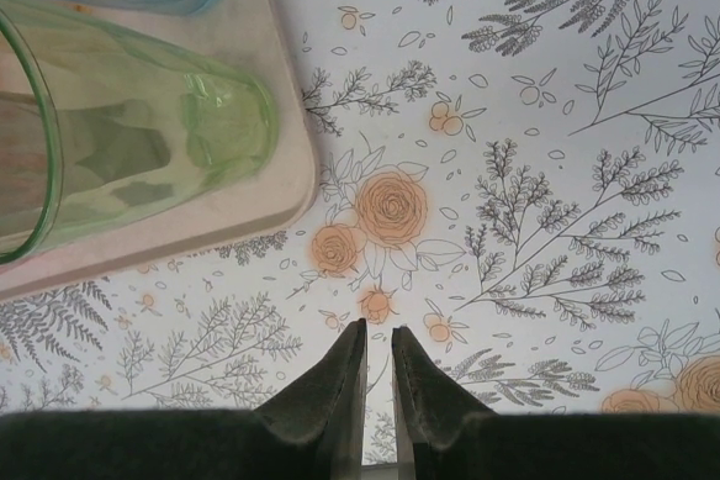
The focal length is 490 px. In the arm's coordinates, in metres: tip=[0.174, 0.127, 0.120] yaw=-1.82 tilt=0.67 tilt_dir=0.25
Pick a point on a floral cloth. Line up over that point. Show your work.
Floral cloth: at (548, 198)
Going straight down, the gripper lands at: (457, 252)
Offset right in the image ≈ 0.041 m
Offset up in the image ≈ 0.030 m
Image right, in the arm's axes = (cos(yaw), sin(yaw)) = (cos(-1.82), sin(-1.82)) = (-0.247, -0.969)
Image up, in the arm's axes = (-sin(yaw), cos(yaw)) = (0.969, -0.247)
Move = offset right × image right + offset up × image up = 0.041 × (-0.247, -0.969) + 0.030 × (0.969, -0.247) = (0.019, -0.047) m
Goal = tip + move = (0.174, 0.127) + (0.019, -0.047) = (0.193, 0.080) m
Distance to move = √(0.019² + (-0.047)²) = 0.051 m
Lined up to begin with (within 0.02 m)? 0.051 ≥ 0.02, so no
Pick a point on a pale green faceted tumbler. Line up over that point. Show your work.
Pale green faceted tumbler: at (115, 126)
Going straight down, the gripper lands at: (457, 252)
Offset right in the image ≈ -0.084 m
Offset up in the image ≈ 0.061 m
Image right, in the arm's axes = (cos(yaw), sin(yaw)) = (cos(-1.82), sin(-1.82)) = (-0.247, -0.969)
Image up, in the arm's axes = (-sin(yaw), cos(yaw)) = (0.969, -0.247)
Move = offset right × image right + offset up × image up = -0.084 × (-0.247, -0.969) + 0.061 × (0.969, -0.247) = (0.080, 0.066) m
Goal = tip + move = (0.174, 0.127) + (0.080, 0.066) = (0.254, 0.193) m
Distance to move = √(0.080² + 0.066²) = 0.104 m
Lined up to begin with (within 0.02 m)? 0.104 ≥ 0.02, so no
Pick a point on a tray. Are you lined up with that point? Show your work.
Tray: at (238, 31)
Going straight down, the gripper lands at: (457, 252)
Offset right in the image ≈ -0.118 m
Offset up in the image ≈ 0.108 m
Image right, in the arm's axes = (cos(yaw), sin(yaw)) = (cos(-1.82), sin(-1.82)) = (-0.247, -0.969)
Image up, in the arm's axes = (-sin(yaw), cos(yaw)) = (0.969, -0.247)
Move = offset right × image right + offset up × image up = -0.118 × (-0.247, -0.969) + 0.108 × (0.969, -0.247) = (0.134, 0.088) m
Goal = tip + move = (0.174, 0.127) + (0.134, 0.088) = (0.308, 0.215) m
Distance to move = √(0.134² + 0.088²) = 0.160 m
Lined up (within 0.02 m)? 0.160 ≥ 0.02, so no
